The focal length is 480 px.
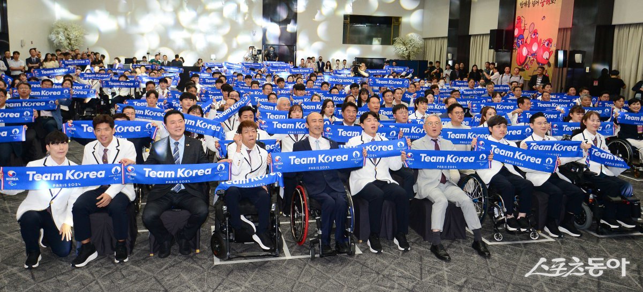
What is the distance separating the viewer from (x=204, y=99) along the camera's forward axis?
33.2 feet

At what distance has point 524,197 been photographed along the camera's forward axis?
195 inches

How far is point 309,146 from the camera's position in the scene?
486 centimetres

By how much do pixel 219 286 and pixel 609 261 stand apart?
11.5 ft

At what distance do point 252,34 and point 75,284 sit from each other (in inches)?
923

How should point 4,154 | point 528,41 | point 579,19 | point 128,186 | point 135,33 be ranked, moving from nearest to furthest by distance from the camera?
point 128,186
point 4,154
point 579,19
point 528,41
point 135,33

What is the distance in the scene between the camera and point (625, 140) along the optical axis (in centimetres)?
754

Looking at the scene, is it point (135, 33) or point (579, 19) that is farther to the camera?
point (135, 33)

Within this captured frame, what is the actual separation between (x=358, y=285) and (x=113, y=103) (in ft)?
32.0

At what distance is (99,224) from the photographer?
4.22m

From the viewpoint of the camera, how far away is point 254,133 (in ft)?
15.2

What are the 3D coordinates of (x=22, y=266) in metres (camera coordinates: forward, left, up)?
(4.11, 2.54, -1.02)

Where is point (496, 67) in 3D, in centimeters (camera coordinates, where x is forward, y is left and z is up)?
(1802, -654, 292)

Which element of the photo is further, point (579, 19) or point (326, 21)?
point (326, 21)

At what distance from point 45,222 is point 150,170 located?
0.97m

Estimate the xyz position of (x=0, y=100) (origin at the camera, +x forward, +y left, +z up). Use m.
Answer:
(7.05, 4.69, 0.66)

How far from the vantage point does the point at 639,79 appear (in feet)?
44.2

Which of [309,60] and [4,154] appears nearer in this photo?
[4,154]

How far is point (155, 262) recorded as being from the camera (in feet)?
14.0

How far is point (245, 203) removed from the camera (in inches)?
173

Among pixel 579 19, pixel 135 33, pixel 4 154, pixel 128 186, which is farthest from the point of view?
pixel 135 33

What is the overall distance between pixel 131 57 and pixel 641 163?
22.9m

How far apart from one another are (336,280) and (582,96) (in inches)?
349
